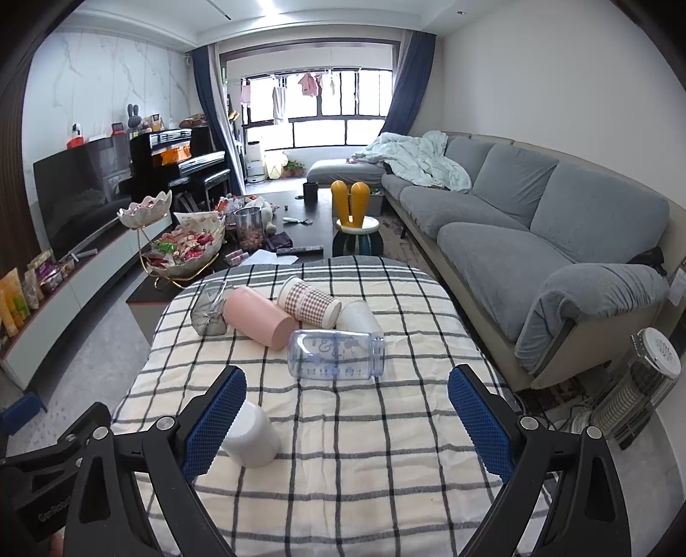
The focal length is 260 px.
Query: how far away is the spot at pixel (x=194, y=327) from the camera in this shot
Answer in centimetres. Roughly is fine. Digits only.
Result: 41
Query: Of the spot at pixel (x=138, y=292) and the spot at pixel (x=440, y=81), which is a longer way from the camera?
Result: spot at pixel (x=440, y=81)
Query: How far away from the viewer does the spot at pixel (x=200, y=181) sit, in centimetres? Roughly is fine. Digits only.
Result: 224
